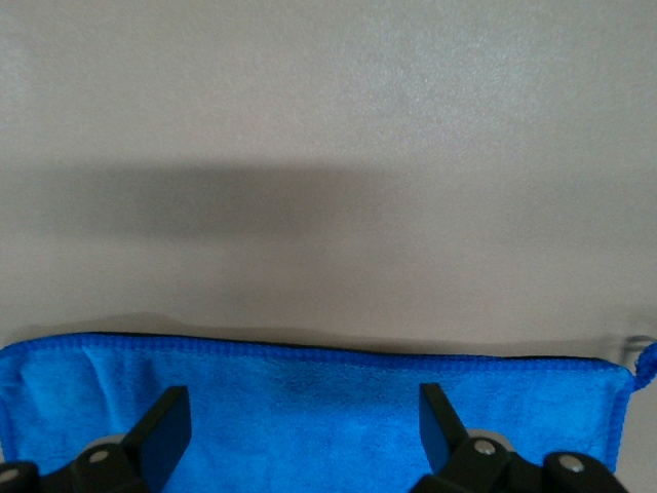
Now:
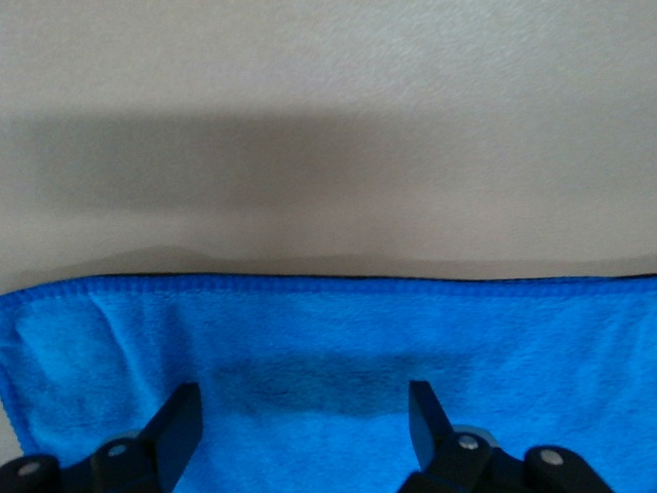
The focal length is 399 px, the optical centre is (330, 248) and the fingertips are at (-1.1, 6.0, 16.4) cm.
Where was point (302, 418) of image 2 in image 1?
[249, 461]
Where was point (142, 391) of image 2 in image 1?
[116, 430]
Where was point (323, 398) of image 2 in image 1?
[267, 444]
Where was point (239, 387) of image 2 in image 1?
[198, 431]
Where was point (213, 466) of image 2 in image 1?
out of view
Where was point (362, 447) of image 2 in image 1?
[299, 490]
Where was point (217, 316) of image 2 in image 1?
[183, 371]
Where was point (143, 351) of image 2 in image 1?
[120, 397]
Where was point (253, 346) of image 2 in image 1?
[210, 397]
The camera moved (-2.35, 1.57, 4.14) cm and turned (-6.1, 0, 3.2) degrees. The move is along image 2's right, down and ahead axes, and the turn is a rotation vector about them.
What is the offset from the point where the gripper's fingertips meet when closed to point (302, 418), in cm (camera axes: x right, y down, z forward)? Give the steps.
Match in image 1: (249, 461)
Lens distortion: small
With the camera's turn undone = (249, 461) rotated by (6.1, 0, -3.2) degrees = (263, 413)
Disparity in x = 263 - 302 = -39 px
Pixels from centre = 263 - 330 = -67 px
Depth = (focal length * move right - pixels from centre * move ahead) / disparity = (399 * (-2.35) - (-67) * 4.14) / (-39) = (-937.65 - (-277.38)) / (-39) = -660.27 / (-39) = 16.9 cm
Right of the camera = (x - centre x) * depth / focal length = (302 - 330) * 16.9 / 399 = -1.2 cm
Down from the camera = (y - centre y) * depth / focal length = (418 - 248) * 16.9 / 399 = 7.2 cm
From the fingertips = (right, down, depth) - fingertips = (-1.2, 7.2, 16.9) - (-1.1, 6.0, 16.4) = (-0.1, 1.2, 0.5) cm
Is that point where the fingertips would close? maybe
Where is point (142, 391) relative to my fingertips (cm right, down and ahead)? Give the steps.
Match in image 1: (116, 430)
Lens distortion: small
With the camera's turn undone = (116, 430) rotated by (6.1, 0, -3.2) degrees = (134, 392)
Disparity in x = 134 - 142 = -8 px, too small to triangulate
Depth by eye: about 16.2 cm
Right of the camera: about -7.8 cm
Down from the camera: about 5.9 cm
From the fingertips = (right, down, depth) - fingertips = (-7.8, 5.9, 16.2) - (-1.1, 6.0, 16.4) = (-6.7, -0.1, -0.2) cm
Is that point where the fingertips would close? no
